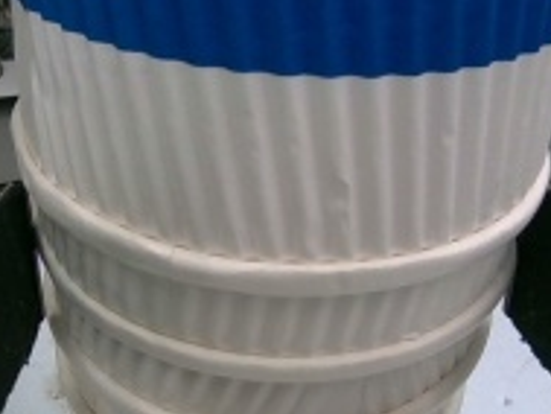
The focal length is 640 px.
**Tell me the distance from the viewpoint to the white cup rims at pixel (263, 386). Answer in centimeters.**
The depth is 8.2 centimeters.

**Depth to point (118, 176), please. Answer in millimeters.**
72 millimeters from the camera.

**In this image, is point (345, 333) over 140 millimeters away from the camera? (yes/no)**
No

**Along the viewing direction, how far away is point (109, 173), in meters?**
It's roughly 0.072 meters from the lens.

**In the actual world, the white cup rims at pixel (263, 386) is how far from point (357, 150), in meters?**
Approximately 0.034 meters.

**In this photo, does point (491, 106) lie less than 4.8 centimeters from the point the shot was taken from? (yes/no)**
No

